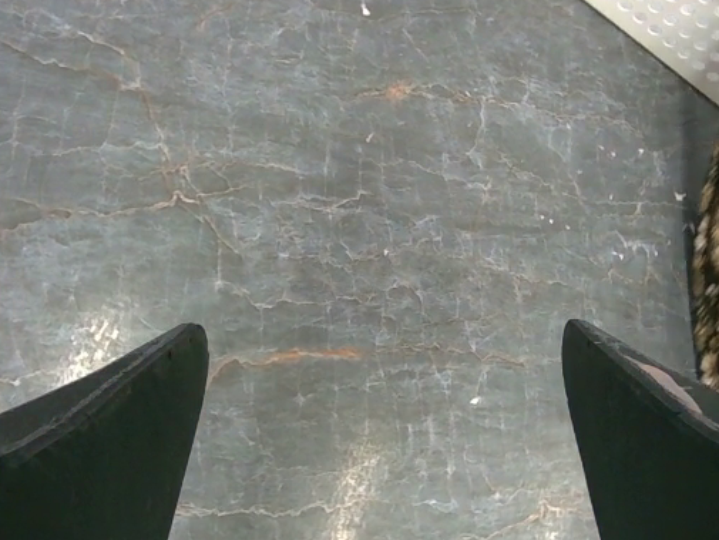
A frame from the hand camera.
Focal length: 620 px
Need depth of point <436, 136> from the camera. Use metres.
=> 0.395 m
distance from camera to point <98, 478>, in metres?
=> 0.095 m
Along the viewing direction, how far away is point <254, 399>, in metres?
=> 0.341 m
What's the range from the camera to point <657, 287>, in metres?
=> 0.430 m
